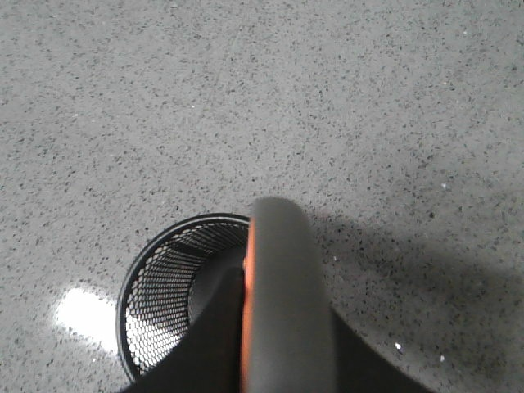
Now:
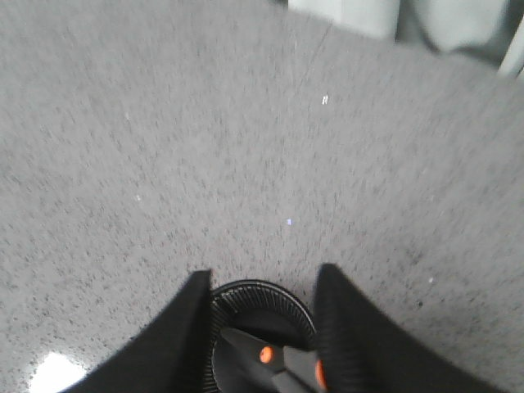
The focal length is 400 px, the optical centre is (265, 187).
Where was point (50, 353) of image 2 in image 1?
out of view
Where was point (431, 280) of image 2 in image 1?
[444, 185]
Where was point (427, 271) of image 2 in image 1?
[440, 174]
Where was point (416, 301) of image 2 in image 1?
[426, 212]
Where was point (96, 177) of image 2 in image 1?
[22, 93]
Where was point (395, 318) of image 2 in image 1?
[399, 234]
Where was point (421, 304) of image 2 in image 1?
[432, 215]
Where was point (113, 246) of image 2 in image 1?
[50, 175]
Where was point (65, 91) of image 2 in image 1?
out of view
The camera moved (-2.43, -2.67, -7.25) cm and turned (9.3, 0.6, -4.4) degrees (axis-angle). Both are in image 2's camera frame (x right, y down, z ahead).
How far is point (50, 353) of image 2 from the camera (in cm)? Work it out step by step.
Match in image 1: out of view, so can't triangulate
Depth ~ 33.5 cm
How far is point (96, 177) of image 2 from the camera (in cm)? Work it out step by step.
Match in image 1: (22, 93)
Lens distortion: small
Without the rotation = (22, 93) rotated by (-9.3, -0.6, 4.4) degrees = (28, 141)
Parallax in x = 28 - 96 = -68 px
Pixels from centre = 28 - 265 = -237 px
Depth = (focal length * move right - pixels from centre * move ahead) / parallax = (400 * (-2.43) - (-237) * (-7.25)) / (-68) = (-972 - 1718.25) / (-68) = -2690.25 / (-68) = 39.6 cm
